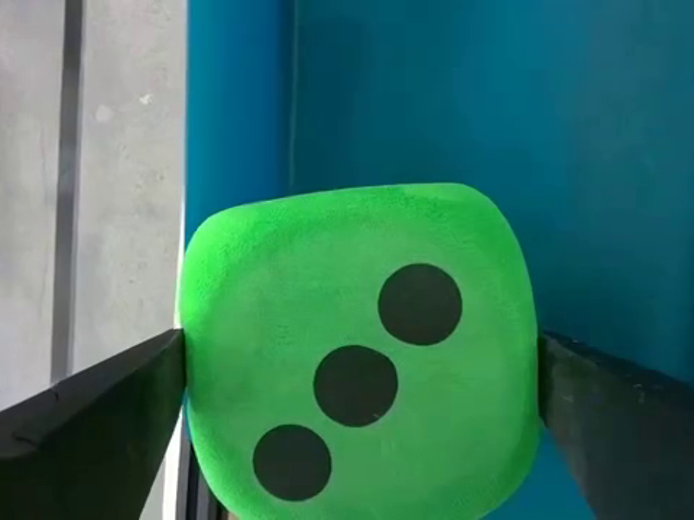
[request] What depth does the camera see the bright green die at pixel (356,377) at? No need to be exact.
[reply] Around 4 inches.
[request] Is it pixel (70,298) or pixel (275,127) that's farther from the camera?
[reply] Pixel (70,298).
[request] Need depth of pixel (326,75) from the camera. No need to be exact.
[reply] Around 8 inches.
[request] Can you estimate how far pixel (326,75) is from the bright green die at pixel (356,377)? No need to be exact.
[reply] Around 6 inches.
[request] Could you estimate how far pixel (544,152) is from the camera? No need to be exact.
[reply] Around 7 inches.
